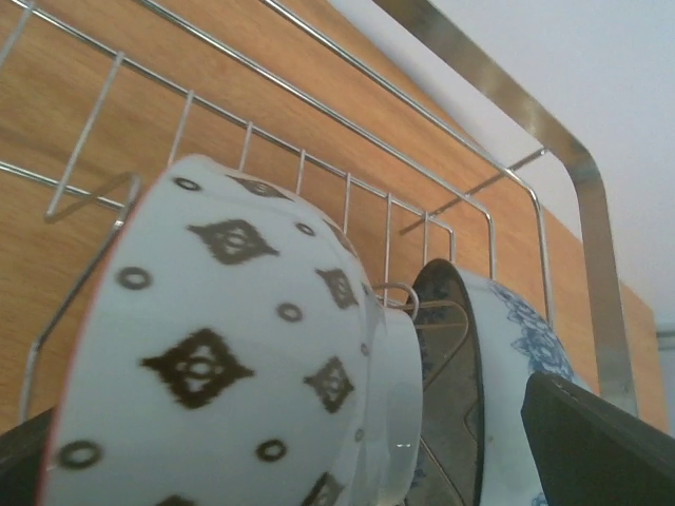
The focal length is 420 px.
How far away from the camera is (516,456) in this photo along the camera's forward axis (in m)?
0.10

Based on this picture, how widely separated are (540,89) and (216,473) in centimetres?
34.3

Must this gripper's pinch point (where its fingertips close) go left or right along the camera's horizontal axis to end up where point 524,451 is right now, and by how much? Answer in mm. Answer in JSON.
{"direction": "right", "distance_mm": 46}

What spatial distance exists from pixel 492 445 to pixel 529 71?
28.9 cm

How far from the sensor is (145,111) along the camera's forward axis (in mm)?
192

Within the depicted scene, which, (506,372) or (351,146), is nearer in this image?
(506,372)

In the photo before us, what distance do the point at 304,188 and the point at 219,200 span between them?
0.17m

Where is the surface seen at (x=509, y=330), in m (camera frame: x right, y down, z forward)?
(0.050, 0.023, 0.117)

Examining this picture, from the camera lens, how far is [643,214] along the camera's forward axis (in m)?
0.40

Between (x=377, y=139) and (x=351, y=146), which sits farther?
(x=351, y=146)

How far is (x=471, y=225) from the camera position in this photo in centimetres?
33.7

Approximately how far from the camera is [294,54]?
0.26 meters

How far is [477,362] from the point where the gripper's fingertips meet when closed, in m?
0.04

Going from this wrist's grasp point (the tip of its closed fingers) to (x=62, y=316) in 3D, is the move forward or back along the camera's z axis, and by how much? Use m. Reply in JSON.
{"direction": "forward", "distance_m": 0.058}

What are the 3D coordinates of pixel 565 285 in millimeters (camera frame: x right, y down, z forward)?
(232, 35, 413)

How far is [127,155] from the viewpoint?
7.20 inches

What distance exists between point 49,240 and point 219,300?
0.436 feet

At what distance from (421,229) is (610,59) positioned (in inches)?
6.73

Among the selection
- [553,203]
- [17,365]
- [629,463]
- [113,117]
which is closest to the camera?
[629,463]

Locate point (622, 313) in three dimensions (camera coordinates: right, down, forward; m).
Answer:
(0.131, 0.029, 0.187)

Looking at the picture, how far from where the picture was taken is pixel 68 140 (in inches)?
6.66

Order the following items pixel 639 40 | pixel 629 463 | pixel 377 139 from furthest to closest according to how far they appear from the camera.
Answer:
pixel 639 40 > pixel 377 139 > pixel 629 463

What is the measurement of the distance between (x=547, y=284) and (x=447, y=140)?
168 mm

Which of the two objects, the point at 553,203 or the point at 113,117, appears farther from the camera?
the point at 553,203

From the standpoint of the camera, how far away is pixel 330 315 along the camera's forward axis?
0.07 meters

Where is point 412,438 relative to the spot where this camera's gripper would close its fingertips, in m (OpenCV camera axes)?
(0.016, 0.006, -0.007)

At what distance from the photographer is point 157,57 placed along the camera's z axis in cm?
20.3
